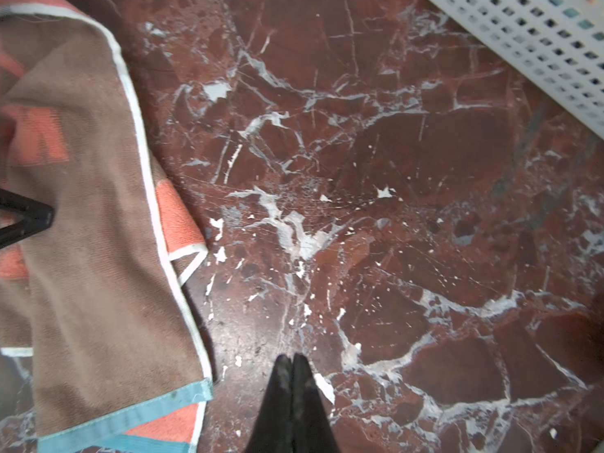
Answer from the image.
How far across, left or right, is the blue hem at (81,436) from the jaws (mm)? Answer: left 156 mm
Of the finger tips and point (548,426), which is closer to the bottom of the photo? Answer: point (548,426)
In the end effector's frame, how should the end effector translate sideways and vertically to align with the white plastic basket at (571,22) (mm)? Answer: right 161 mm / up 105 mm
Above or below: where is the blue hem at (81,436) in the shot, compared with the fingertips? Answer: below
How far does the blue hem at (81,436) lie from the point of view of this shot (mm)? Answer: about 210 mm
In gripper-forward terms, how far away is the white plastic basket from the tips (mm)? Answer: about 119 mm
